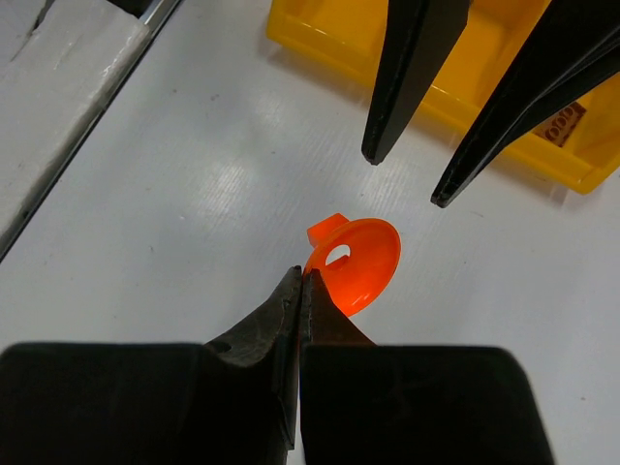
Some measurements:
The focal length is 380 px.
Operator: For the log: distance between the surface at [168, 59] and the surface at [111, 89]? Tell me briefly.
Robot: Somewhere around 2.5 inches.
Operator: If I drew a straight line from the surface at [317, 264] to the surface at [488, 304], how long would it be? Answer in a sentence.
Robot: That's roughly 11.7 inches.
Operator: distance from camera to the surface at [168, 59]? Tell me briefly.
Robot: Close to 15.3 inches.
